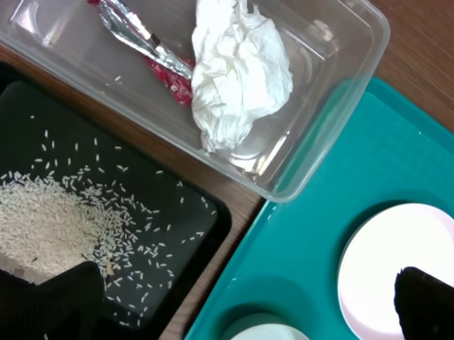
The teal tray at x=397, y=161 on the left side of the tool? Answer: No
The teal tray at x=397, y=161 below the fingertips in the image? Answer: No.
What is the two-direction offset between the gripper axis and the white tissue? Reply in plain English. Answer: The move is 0.008 metres left and 0.025 metres up.
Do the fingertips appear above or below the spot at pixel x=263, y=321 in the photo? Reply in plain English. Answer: The fingertips appear above the spot at pixel x=263, y=321 in the photo.
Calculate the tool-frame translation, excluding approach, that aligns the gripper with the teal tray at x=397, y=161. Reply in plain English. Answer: Aligning the claw with the teal tray at x=397, y=161 in the gripper frame takes 0.185 metres right and 0.087 metres down.
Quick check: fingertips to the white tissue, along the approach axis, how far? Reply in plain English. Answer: Approximately 0.233 metres.
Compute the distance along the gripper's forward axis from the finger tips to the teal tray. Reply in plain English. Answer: Something like 0.281 metres.
